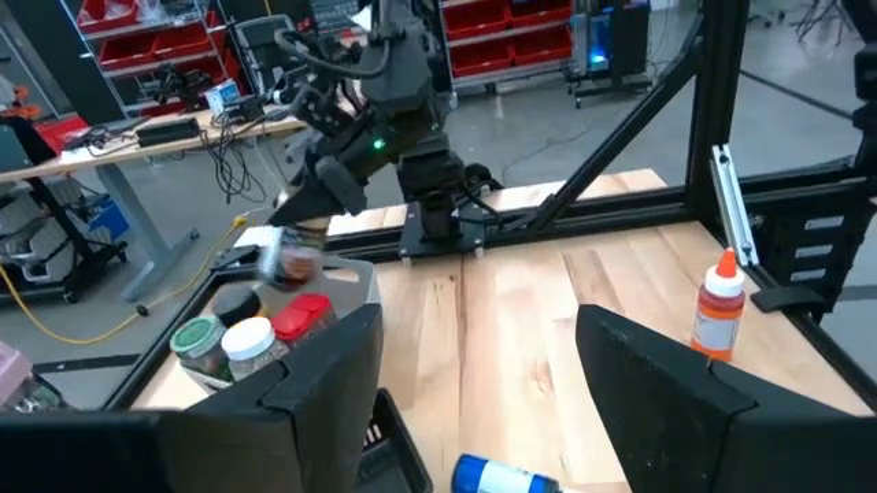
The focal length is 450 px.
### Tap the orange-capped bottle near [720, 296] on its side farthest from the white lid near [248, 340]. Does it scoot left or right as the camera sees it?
left

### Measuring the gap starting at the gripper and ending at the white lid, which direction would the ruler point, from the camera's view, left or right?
left

